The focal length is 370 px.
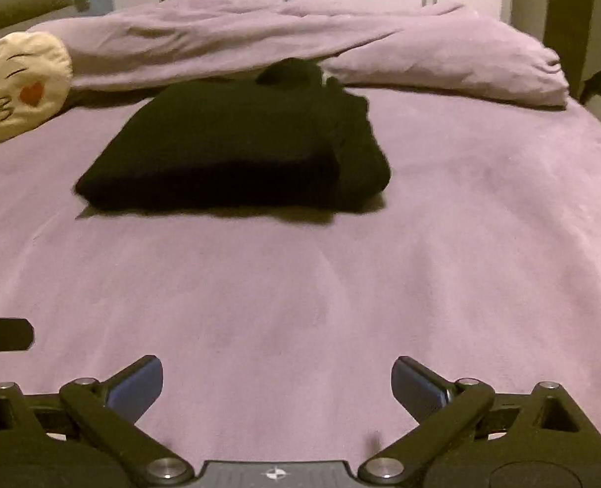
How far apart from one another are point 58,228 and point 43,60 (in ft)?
1.741

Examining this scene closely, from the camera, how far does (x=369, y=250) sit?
0.926 ft

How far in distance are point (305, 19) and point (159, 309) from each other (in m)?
0.679

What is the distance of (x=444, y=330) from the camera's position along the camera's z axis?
21.9 cm

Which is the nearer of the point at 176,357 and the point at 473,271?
the point at 176,357

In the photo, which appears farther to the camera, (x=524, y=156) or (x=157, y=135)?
(x=524, y=156)

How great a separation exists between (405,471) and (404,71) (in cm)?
68.6

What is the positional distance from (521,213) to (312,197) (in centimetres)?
21.0

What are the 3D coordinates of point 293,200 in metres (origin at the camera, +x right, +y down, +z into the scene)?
(-0.006, -0.038, 0.320)

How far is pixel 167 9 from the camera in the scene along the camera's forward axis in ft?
2.107

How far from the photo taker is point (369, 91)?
24.46 inches

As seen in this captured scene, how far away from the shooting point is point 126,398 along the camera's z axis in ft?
0.303

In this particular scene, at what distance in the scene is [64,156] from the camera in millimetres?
477

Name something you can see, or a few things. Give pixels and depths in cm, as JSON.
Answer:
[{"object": "purple bedcover", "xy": [469, 260], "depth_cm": 27.0}, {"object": "black garment", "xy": [236, 152], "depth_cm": 30.4}, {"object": "round cream plush cushion", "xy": [14, 87], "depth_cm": 55.0}, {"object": "rumpled purple duvet", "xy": [321, 38], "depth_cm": 64.9}]

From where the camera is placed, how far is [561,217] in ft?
1.030

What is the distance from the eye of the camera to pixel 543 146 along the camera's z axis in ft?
1.489

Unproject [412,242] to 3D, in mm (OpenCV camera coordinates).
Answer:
(90, -3, 289)

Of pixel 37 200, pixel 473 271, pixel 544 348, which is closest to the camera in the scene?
pixel 544 348
